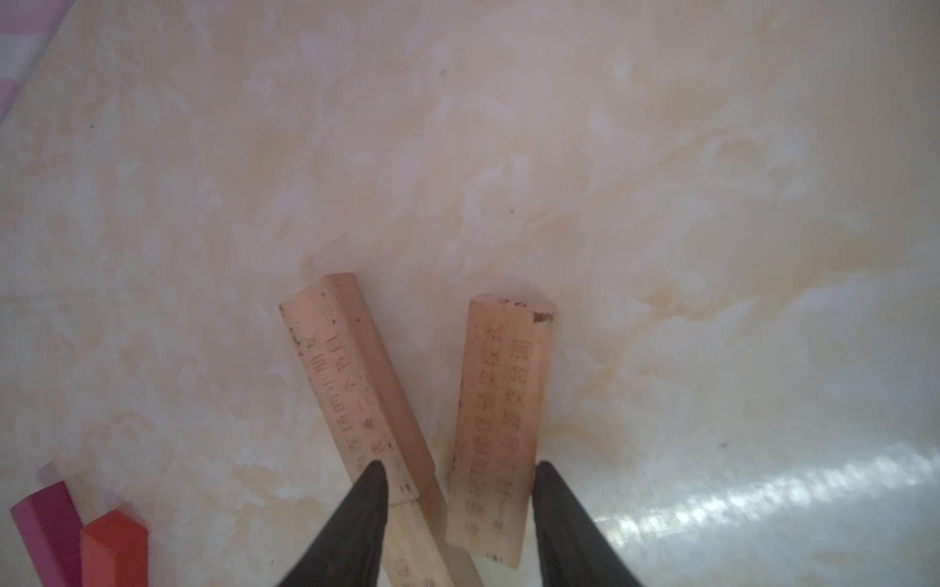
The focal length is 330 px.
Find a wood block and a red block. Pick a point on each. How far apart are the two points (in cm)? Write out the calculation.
Wood block: at (510, 327), depth ≈ 8.7 cm
Red block: at (112, 536), depth ≈ 17.3 cm
Gap across the image ≈ 22.7 cm
Depth gap = 17.3 - 8.7 = 8.6 cm
Total distance = sqrt(gap across the image^2 + depth gap^2) = sqrt(22.7^2 + 8.6^2) = 24.3 cm
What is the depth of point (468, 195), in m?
0.10
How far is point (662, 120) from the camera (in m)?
0.09
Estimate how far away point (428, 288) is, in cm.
11.2
